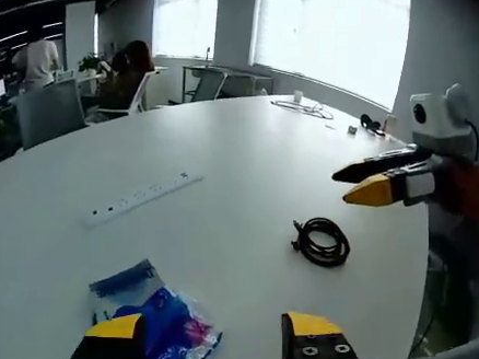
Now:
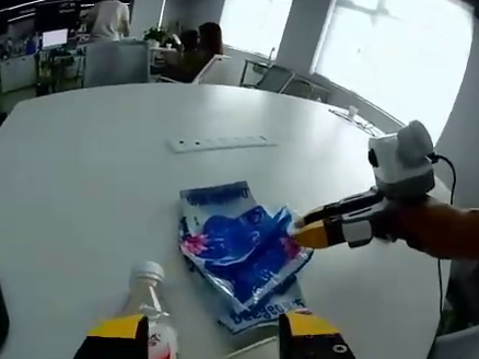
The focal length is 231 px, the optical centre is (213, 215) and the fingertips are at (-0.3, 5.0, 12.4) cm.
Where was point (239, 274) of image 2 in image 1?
out of view
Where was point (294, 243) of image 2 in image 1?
[201, 325]
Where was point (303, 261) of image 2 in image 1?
[212, 345]
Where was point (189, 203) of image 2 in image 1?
[98, 295]
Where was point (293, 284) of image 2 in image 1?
out of view
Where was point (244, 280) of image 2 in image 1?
out of view
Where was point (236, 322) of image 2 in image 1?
out of view
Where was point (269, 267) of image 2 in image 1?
out of view
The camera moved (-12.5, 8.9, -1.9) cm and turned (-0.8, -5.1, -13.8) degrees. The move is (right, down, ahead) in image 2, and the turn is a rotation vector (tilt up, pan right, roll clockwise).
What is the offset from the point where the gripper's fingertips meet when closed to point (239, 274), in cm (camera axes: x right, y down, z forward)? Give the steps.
Same point in image 1: out of view, so can't triangulate
Depth by eye ≈ 23.1 cm
Right of the camera ≈ 2.7 cm
Down from the camera ≈ 6.1 cm
Offset = (right, down, depth) - fingertips = (2.7, 6.1, 23.1) - (-0.3, 5.0, 12.4) = (3.0, 1.1, 10.7) cm
Would the fingertips close on that exact spot? no
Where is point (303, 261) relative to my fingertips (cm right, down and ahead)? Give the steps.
Same point in image 1: (212, 345)
Lens distortion: too large to triangulate
Depth by eye ≈ 25.3 cm
Right of the camera ≈ 10.5 cm
Down from the camera ≈ 5.4 cm
Offset = (right, down, depth) - fingertips = (10.5, 5.4, 25.3) - (-0.3, 5.0, 12.4) = (10.8, 0.4, 12.9) cm
Would the fingertips close on that exact spot? no
